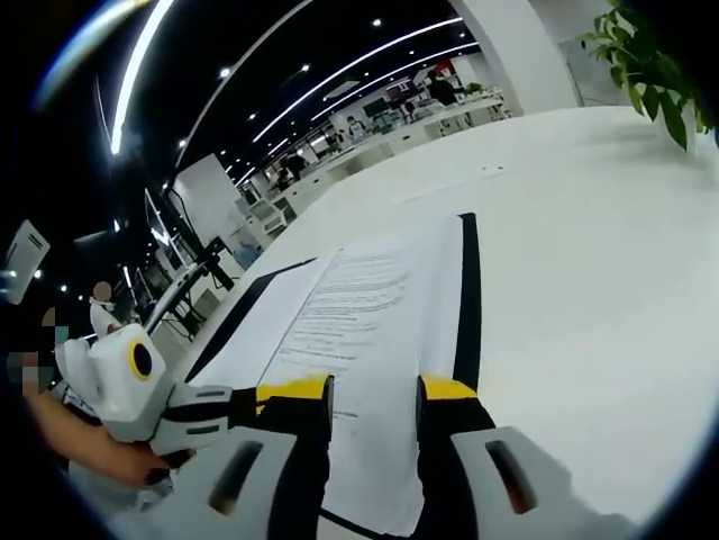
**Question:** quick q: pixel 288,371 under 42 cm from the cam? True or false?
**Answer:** true

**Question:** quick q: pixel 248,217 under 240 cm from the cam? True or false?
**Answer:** false

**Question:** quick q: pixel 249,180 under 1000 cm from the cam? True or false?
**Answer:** true

